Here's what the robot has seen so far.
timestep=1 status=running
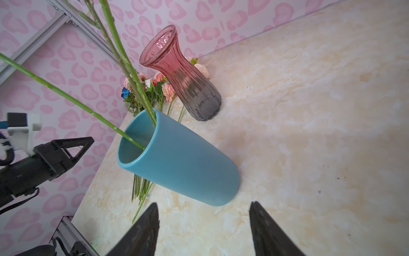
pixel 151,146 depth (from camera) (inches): 5.6
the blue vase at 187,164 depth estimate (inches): 6.9
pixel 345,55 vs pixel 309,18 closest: pixel 345,55
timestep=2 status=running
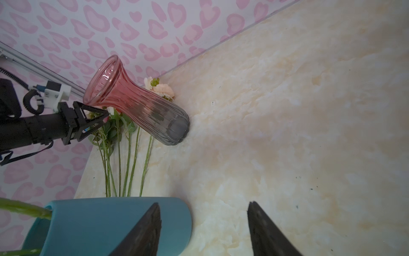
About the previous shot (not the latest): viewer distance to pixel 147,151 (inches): 5.6
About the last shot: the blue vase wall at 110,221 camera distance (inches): 6.9
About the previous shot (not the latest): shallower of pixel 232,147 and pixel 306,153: pixel 306,153
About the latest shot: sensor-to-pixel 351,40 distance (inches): 10.5
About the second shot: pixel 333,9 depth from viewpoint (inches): 12.2
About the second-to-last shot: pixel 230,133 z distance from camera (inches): 14.1
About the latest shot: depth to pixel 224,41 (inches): 18.2
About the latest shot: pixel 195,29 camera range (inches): 18.6
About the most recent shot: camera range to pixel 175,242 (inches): 9.6
